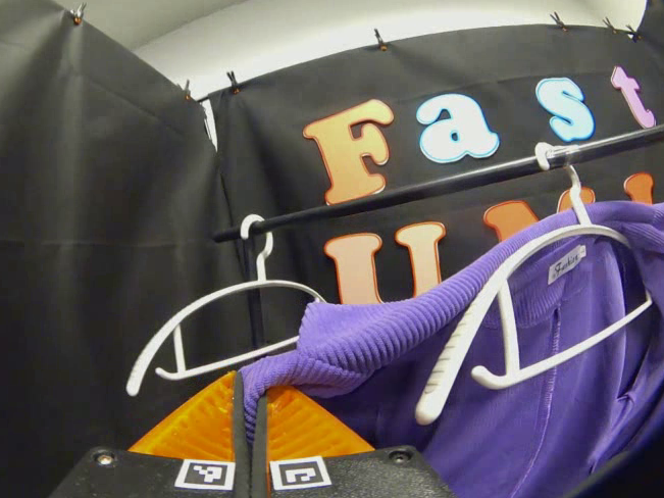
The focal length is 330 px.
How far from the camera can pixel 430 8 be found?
1950mm

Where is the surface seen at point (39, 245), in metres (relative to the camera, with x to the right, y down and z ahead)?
(-0.421, 0.006, 0.335)

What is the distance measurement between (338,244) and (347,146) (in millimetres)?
325

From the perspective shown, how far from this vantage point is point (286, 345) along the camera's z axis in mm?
419

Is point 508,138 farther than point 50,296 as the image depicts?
Yes

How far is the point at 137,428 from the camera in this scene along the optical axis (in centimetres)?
42.5

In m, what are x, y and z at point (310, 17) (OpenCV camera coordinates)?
(-0.038, -2.251, 2.175)

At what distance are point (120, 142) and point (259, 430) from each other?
2.410 ft

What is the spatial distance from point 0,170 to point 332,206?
0.48 metres

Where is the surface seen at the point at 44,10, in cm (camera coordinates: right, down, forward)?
(-61.7, -63.0, 31.7)

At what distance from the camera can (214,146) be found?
1054mm

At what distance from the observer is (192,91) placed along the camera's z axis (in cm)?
106.8

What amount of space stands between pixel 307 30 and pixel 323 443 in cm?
301.0

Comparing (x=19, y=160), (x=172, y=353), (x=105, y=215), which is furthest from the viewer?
(x=172, y=353)

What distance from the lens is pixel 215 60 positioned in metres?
2.23

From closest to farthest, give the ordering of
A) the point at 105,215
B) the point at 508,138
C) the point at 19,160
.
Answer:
the point at 19,160 < the point at 105,215 < the point at 508,138

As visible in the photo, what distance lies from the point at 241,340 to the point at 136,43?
329.7 cm

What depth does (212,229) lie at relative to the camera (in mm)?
884

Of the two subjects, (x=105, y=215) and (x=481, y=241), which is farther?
(x=481, y=241)

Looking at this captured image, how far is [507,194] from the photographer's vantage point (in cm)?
79.6

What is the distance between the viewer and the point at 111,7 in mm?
1530

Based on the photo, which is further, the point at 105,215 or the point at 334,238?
the point at 334,238

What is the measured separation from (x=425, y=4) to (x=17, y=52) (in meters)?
2.95
